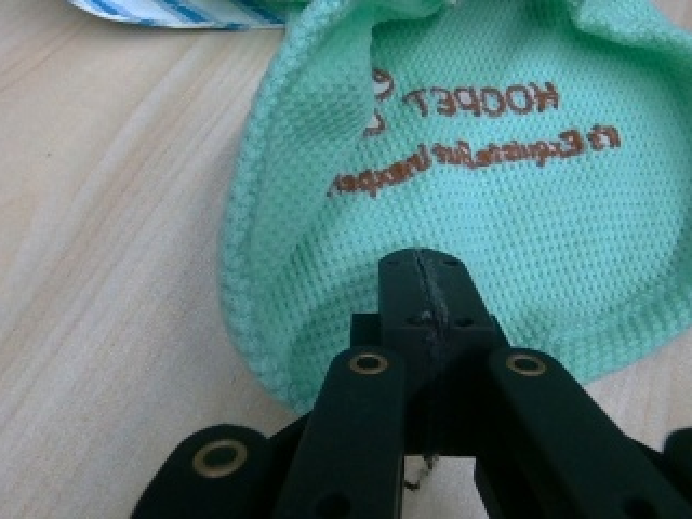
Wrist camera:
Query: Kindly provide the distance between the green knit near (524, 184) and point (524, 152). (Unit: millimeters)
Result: 12 mm
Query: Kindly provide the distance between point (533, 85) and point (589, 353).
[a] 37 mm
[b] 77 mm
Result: b
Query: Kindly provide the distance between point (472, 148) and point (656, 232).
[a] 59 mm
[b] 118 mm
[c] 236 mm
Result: a
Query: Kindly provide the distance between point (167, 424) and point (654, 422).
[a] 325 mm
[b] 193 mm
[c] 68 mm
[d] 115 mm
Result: d
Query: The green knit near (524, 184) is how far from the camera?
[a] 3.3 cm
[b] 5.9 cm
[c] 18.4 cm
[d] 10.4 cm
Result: d
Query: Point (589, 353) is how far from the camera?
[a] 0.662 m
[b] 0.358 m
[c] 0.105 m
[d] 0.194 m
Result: c
